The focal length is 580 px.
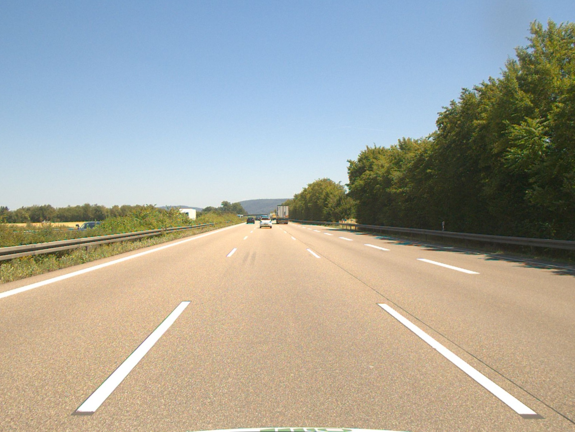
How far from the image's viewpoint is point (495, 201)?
108 feet

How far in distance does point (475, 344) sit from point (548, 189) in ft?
69.5

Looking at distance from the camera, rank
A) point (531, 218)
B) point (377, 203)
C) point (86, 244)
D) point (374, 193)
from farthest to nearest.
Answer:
point (377, 203) > point (374, 193) > point (531, 218) > point (86, 244)

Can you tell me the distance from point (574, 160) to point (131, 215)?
82.7ft

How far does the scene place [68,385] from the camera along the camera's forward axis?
529 centimetres

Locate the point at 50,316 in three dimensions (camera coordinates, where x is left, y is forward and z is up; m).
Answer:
(3.63, 8.82, -1.46)

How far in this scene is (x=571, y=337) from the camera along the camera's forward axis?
764 cm

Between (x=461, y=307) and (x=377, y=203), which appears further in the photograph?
(x=377, y=203)

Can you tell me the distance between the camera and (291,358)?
6350 mm

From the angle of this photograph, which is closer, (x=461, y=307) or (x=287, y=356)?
(x=287, y=356)

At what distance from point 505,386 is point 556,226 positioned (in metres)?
23.9

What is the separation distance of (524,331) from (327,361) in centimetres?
344

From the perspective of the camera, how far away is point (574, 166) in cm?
2717

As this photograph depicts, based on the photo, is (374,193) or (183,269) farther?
(374,193)

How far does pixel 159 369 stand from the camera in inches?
230

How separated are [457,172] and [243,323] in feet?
96.7

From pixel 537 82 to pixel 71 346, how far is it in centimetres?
2599

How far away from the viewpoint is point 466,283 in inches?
547

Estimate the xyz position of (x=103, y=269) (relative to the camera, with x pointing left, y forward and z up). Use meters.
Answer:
(5.37, 16.85, -1.48)

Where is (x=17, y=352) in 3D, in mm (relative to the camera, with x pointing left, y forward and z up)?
(3067, 6522, -1468)

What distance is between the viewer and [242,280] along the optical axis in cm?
1420

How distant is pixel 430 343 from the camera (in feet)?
23.8

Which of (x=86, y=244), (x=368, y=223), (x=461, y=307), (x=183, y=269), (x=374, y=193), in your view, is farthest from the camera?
(x=368, y=223)
